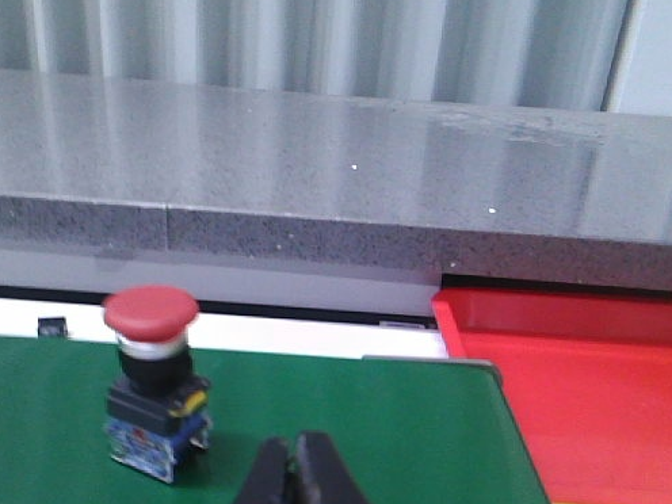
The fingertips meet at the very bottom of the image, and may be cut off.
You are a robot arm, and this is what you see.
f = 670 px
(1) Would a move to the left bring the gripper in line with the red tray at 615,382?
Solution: No.
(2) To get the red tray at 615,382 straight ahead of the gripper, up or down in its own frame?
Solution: Down.
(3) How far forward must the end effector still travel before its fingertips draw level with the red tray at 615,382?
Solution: About 0.349 m.
